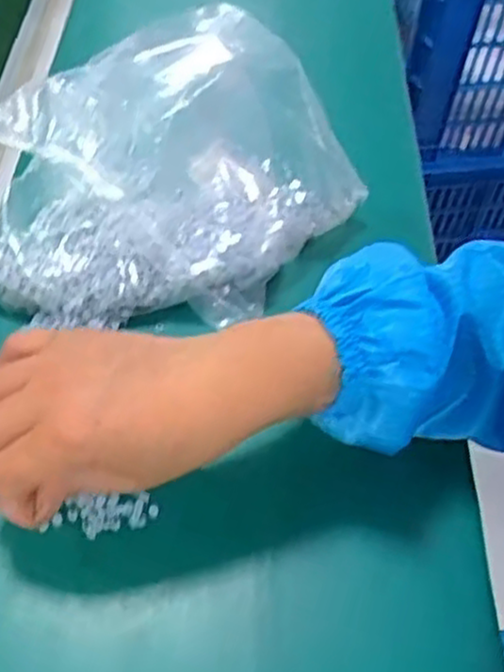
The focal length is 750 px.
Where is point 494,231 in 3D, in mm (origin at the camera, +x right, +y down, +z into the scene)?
(418, -178, 1343)

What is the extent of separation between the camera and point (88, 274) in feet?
1.491

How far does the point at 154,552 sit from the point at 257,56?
29.9 cm

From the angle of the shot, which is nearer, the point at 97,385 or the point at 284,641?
the point at 97,385

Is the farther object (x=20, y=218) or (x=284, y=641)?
(x=20, y=218)

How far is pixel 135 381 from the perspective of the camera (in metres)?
0.321

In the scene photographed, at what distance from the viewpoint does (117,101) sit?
47.3cm

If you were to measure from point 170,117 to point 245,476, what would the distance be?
227 millimetres

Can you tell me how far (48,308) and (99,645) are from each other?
207mm

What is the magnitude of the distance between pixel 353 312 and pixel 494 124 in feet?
3.075

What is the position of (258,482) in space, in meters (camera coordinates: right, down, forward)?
(0.003, 0.078, 0.396)

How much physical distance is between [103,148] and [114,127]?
1.4 centimetres

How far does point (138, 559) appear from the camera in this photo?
0.365m

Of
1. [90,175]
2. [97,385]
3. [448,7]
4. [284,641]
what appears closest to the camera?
[97,385]

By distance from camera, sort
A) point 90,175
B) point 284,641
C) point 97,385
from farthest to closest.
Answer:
point 90,175
point 284,641
point 97,385

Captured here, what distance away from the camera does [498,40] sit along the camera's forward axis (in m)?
1.069

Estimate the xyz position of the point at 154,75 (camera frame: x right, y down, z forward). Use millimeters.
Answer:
(-58, -153, 463)

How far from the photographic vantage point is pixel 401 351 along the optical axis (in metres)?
0.344

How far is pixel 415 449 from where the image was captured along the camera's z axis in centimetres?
40.7

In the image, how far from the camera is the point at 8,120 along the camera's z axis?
0.473 meters

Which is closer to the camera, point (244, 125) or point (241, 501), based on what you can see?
point (241, 501)

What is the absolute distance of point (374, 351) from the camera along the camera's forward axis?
13.60 inches

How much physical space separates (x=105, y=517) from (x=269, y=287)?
7.43 inches
